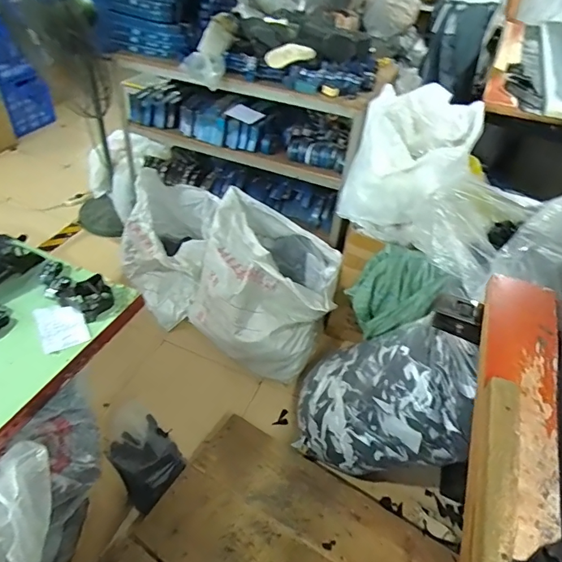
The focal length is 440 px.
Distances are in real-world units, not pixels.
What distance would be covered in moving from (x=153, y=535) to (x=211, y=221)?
1.19 meters

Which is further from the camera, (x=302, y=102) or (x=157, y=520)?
(x=302, y=102)

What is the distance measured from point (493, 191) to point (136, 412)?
1.29 metres

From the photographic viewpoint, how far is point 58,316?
3.357 ft

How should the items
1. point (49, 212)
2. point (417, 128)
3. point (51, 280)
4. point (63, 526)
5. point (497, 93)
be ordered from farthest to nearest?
point (49, 212)
point (497, 93)
point (417, 128)
point (51, 280)
point (63, 526)

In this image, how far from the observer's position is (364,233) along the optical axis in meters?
1.69

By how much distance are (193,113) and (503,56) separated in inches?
53.47

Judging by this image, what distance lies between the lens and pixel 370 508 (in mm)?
1442

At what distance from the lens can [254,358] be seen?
177.3cm

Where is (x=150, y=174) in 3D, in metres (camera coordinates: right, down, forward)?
(-0.579, -0.473, 1.922)

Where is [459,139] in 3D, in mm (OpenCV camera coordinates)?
(622, -493, 1553)

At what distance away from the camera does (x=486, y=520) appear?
0.50 m

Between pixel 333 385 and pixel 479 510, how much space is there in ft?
3.34

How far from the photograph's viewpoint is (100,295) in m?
1.08

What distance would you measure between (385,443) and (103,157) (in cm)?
202.8

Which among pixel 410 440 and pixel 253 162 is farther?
pixel 253 162

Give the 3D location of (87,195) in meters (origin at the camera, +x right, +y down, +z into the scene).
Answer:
(-1.137, -0.504, 2.533)

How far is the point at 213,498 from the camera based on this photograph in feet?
4.45

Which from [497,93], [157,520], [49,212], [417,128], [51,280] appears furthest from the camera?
[49,212]

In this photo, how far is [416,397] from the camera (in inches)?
50.20

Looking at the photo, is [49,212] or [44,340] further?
[49,212]

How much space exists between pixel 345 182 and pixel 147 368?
3.397 ft

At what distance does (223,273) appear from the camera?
1790 mm
